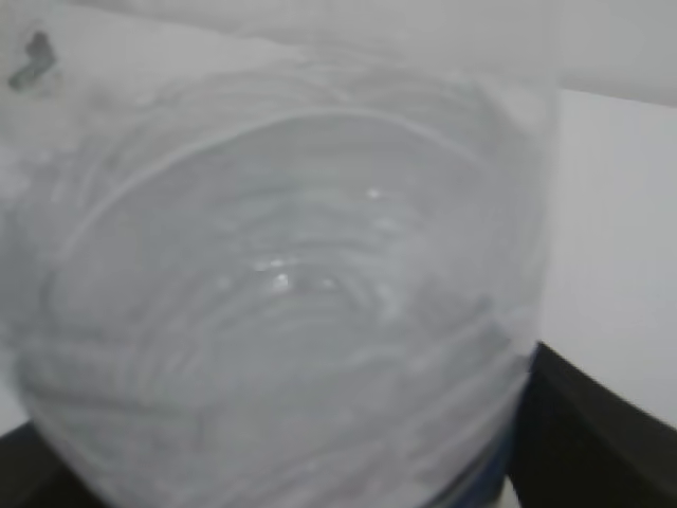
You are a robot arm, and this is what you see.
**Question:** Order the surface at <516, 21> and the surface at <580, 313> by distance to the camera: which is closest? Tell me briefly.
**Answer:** It looks like the surface at <580, 313> is nearer.

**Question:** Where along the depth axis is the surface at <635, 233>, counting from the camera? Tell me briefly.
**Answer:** About 25.3 cm.

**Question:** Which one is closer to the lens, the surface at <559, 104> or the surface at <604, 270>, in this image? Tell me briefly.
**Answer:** Pretty sure it's the surface at <604, 270>.

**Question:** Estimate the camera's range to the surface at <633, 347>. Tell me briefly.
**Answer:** Estimated at 20.5 cm.

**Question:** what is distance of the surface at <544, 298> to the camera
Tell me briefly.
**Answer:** Looks like 23.0 cm.

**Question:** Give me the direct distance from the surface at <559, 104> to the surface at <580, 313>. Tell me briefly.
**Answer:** They're about 18.7 cm apart.

